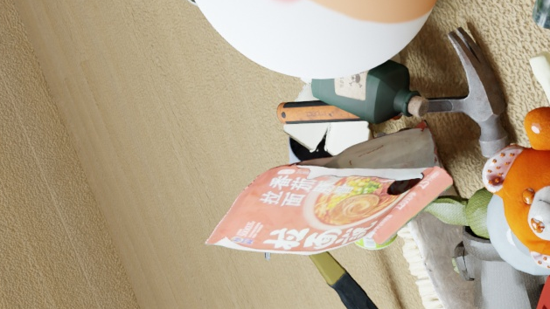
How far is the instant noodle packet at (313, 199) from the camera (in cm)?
84.4
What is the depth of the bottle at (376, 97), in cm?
86.3
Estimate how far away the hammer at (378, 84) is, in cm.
92.9
